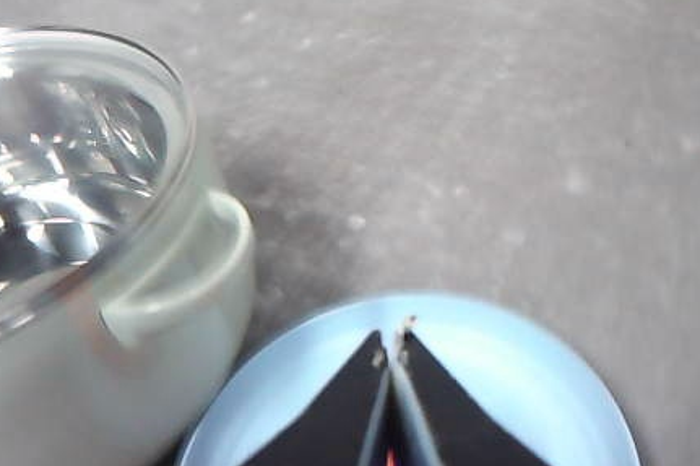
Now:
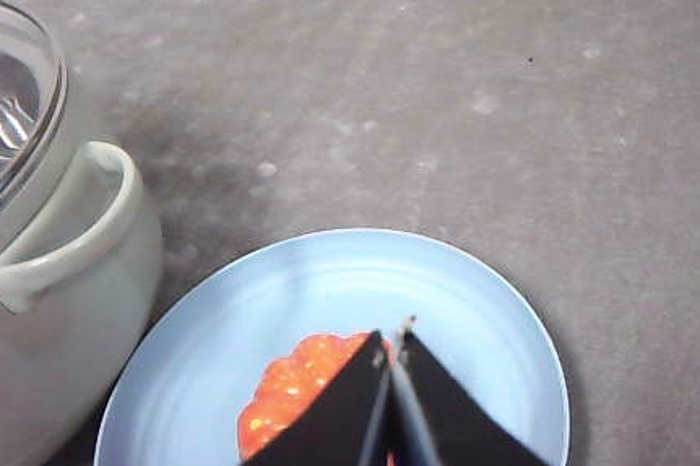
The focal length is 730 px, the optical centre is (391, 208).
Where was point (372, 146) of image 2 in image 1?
[462, 212]
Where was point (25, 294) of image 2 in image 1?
[138, 334]
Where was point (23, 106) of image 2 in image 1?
[148, 144]
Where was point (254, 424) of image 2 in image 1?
out of view
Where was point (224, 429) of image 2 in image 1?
out of view
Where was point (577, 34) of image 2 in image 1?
[677, 123]
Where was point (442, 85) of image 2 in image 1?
[536, 158]
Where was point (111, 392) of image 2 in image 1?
[193, 429]
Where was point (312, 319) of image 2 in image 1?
hidden
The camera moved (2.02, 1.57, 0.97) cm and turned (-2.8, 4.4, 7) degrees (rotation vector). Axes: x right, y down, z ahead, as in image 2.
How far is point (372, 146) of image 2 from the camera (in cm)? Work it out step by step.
Same point in image 1: (462, 212)
Lens distortion: small
With the camera's turn undone = (462, 212) rotated by (2.8, -4.4, -7) degrees = (404, 171)
Shift in x = 404 - 372 = 32 px
Pixels from centre = 404 - 391 = 13 px
Depth = (focal length · move right - pixels from centre · move ahead) / shift = (730 · 2.02 - 13 · 0.97) / 32 = (1474.6 - 12.61) / 32 = 1461.99 / 32 = 45.7 cm
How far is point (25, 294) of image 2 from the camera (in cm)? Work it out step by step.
Same point in image 1: (138, 334)
Lens distortion: small
With the camera's turn undone = (138, 334) rotated by (2.8, -4.4, -7) degrees = (92, 335)
Shift in x = 92 - 25 = 67 px
Pixels from centre = 92 - 391 = -299 px
Depth = (focal length · move right - pixels from centre · move ahead) / shift = (730 · 2.02 - (-299) · 0.97) / 67 = (1474.6 - (-290.03)) / 67 = 1764.63 / 67 = 26.3 cm
